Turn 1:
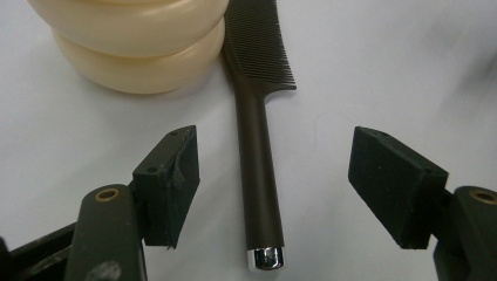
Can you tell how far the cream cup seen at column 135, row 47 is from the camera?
roughly 0.121 metres
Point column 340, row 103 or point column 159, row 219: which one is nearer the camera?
point column 159, row 219
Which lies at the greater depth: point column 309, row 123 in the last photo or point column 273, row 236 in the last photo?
point column 309, row 123 in the last photo
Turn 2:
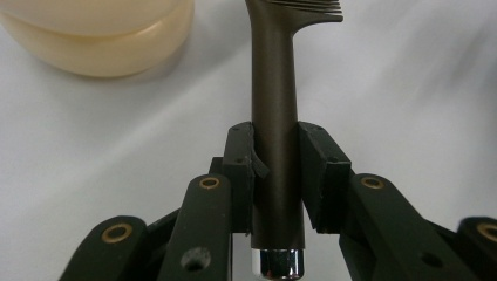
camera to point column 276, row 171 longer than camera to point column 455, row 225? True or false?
false
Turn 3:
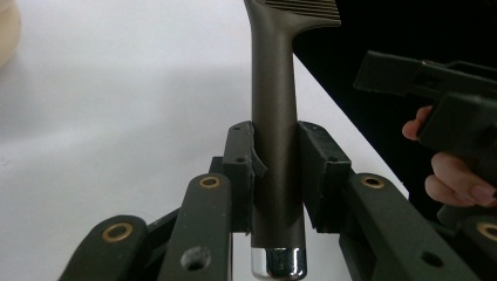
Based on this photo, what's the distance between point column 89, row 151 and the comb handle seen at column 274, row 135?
roughly 0.105 metres
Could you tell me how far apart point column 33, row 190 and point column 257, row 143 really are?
roughly 0.102 metres
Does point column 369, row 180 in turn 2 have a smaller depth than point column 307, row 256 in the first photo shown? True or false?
true
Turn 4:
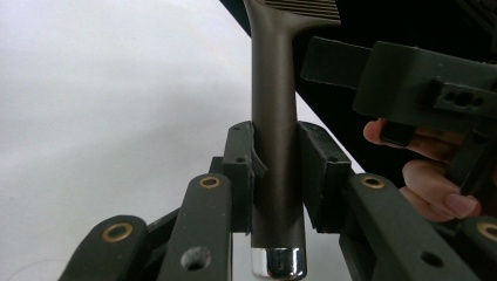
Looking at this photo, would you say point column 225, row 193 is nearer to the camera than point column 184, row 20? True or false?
true
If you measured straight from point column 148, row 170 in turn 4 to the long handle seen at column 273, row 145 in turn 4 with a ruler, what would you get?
roughly 0.102 metres
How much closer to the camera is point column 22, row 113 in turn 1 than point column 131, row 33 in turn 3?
0.062 metres
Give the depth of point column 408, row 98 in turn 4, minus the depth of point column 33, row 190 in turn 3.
-0.032 metres
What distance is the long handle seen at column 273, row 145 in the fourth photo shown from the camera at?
roughly 0.089 metres
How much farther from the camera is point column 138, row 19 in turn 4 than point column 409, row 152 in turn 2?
0.066 metres
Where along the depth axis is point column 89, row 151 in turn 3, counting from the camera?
roughly 0.135 metres
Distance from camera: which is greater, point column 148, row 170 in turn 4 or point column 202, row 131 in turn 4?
point column 202, row 131 in turn 4
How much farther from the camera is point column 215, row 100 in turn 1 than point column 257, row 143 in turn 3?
0.081 metres
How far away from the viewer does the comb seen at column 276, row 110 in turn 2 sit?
roughly 0.090 metres
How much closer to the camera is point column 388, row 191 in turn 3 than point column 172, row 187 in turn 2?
0.073 metres
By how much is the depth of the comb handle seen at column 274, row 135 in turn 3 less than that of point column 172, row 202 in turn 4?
0.069 metres
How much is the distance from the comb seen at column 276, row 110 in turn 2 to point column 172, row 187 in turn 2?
roughly 0.080 metres
